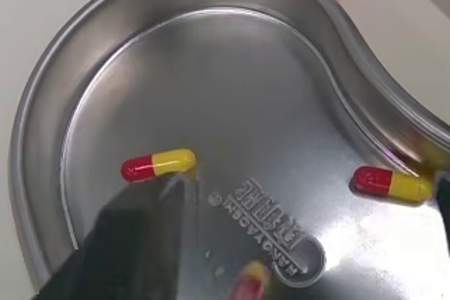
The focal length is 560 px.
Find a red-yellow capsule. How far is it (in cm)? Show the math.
Pixel: (181, 164)
Opposite edges: (121, 173), (195, 157)
Size in the image = √((195 - 121)² + (173 - 157)²) = 76 px
Physical size ≈ 2.3 cm
Depth = focal length × physical size / size in the image = 560 × 2.3 / 76 = 16.9 cm
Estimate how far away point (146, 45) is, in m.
0.199
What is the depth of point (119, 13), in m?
0.198
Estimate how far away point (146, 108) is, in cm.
19.0
